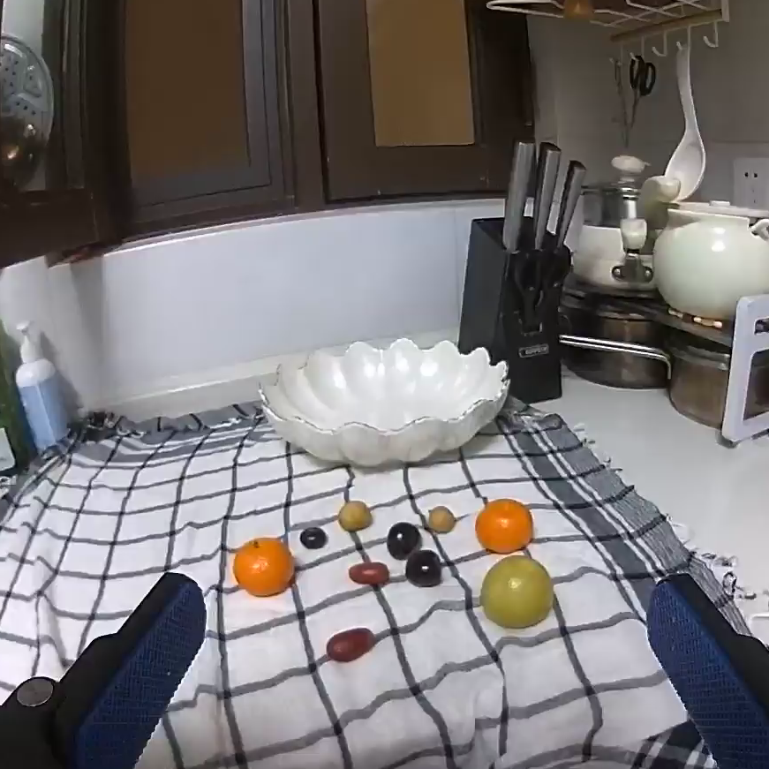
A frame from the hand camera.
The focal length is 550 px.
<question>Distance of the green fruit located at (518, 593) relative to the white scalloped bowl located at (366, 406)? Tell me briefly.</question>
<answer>Best guess: 40.3 cm.</answer>
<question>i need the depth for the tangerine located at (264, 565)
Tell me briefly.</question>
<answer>It's roughly 36.8 cm from the lens.</answer>
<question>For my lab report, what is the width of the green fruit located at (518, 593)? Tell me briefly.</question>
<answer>About 4.6 cm, judging by the image.</answer>
